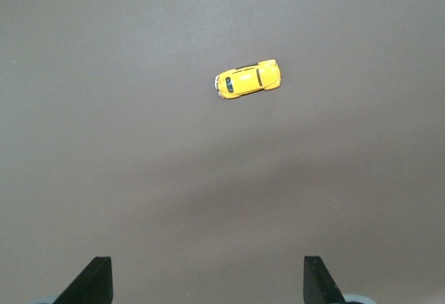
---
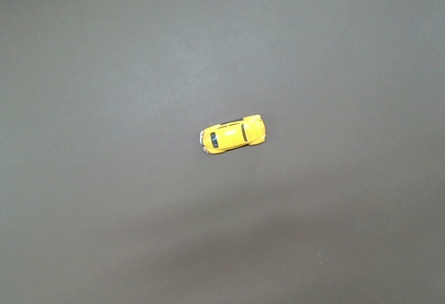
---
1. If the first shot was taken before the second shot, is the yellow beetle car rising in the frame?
No
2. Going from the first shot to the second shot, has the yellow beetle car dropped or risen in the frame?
Dropped
